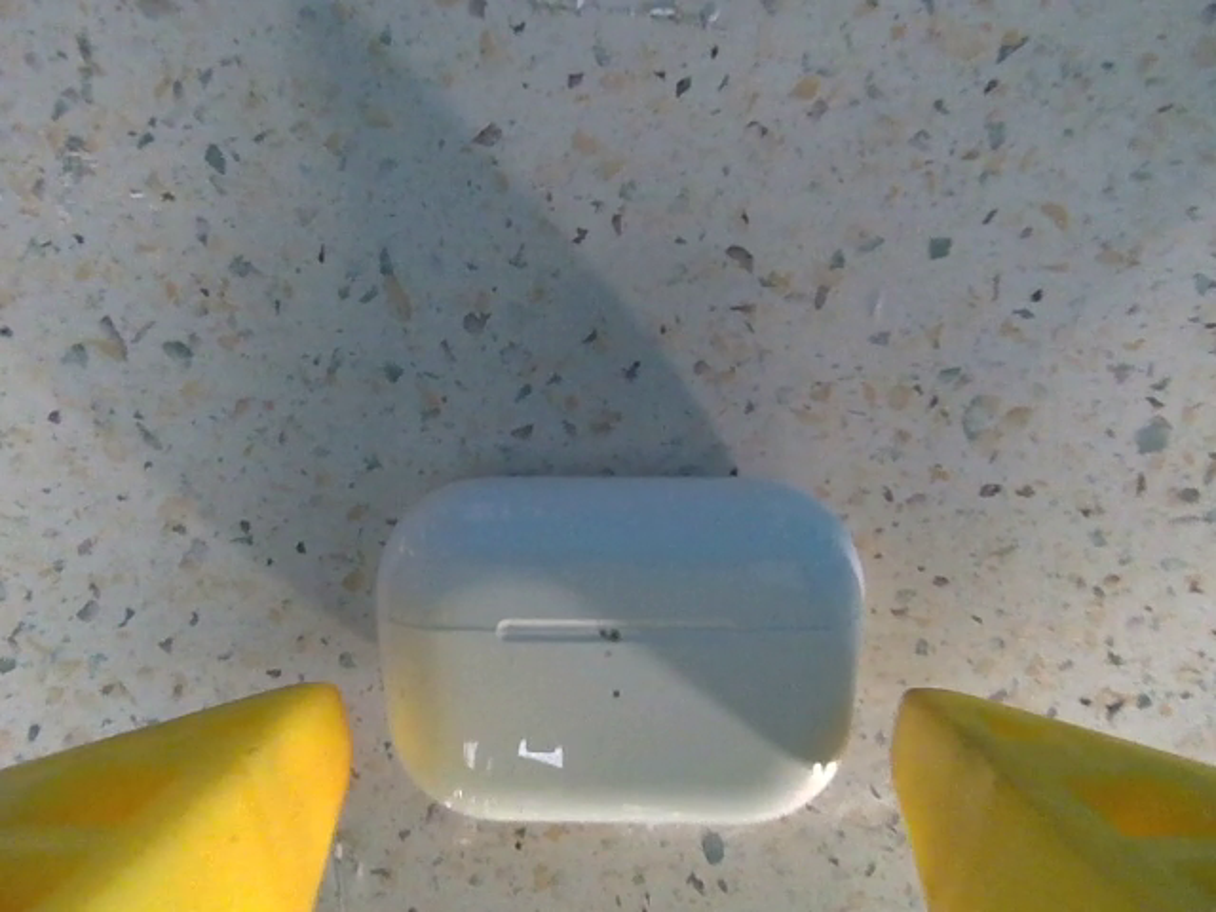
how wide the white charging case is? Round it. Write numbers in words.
two inches
